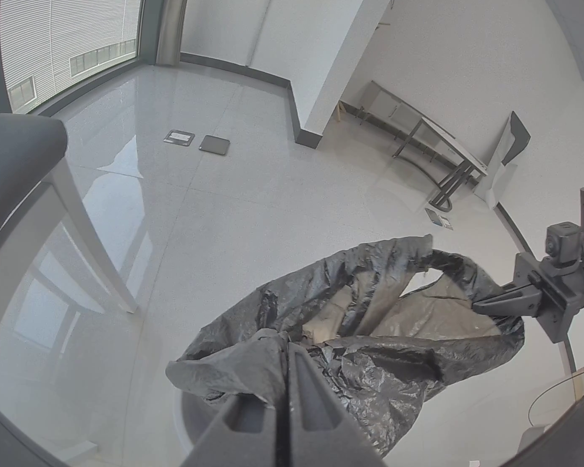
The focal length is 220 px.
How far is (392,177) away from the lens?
146.7 centimetres

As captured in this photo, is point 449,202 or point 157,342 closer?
point 157,342

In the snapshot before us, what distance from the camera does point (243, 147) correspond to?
0.982m

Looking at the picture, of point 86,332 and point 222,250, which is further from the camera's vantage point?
point 222,250

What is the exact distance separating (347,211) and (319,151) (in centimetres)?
48.6

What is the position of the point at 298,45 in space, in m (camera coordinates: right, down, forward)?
(0.088, -1.739, 1.624)

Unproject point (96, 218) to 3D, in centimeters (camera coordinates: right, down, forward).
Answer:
(-57.5, -4.6, 49.3)

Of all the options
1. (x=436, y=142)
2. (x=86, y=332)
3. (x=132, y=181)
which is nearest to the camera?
(x=86, y=332)

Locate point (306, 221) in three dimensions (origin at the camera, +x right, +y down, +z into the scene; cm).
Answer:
(5.7, -4.5, 82.8)

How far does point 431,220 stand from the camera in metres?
1.306

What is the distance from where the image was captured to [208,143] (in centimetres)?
89.8

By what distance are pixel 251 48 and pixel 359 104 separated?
123.2cm

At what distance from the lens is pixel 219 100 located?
1.245m

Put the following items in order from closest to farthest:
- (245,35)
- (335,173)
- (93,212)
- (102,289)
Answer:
1. (102,289)
2. (93,212)
3. (335,173)
4. (245,35)

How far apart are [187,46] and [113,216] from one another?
2020mm

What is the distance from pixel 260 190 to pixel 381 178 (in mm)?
922

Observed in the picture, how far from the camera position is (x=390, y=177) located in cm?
144.2

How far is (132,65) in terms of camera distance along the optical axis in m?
1.146

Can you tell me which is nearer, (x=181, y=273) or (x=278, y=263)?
(x=181, y=273)

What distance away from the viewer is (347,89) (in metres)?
1.969

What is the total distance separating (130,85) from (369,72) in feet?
6.892

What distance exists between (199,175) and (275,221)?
1.119 ft

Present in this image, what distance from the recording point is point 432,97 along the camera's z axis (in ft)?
6.399
